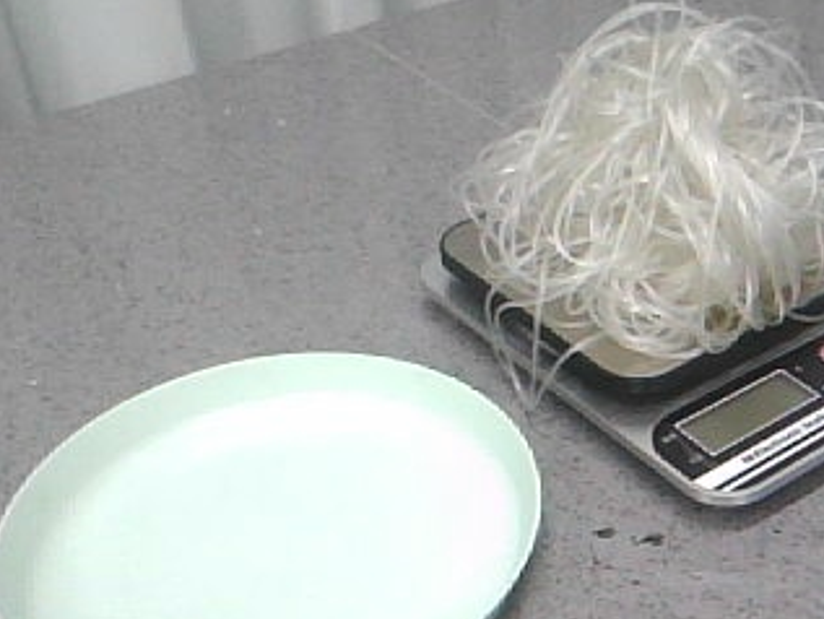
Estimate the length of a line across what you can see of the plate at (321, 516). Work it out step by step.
Actual span ≈ 18.0 cm
Edge pixels: (15, 497), (519, 572)
Span in pixels = √((519 - 15)² + (572 - 497)²) = 510 px
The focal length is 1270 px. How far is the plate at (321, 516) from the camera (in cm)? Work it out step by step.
Distance from the camera = focal length · actual span / span in pixels = 1270 · 18.0 / 510 = 44.8 cm
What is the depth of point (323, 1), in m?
0.814
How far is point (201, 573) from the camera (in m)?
0.433
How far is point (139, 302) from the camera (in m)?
0.580
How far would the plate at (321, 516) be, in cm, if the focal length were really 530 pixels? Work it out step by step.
Distance from the camera = focal length · actual span / span in pixels = 530 · 18.0 / 510 = 18.7 cm
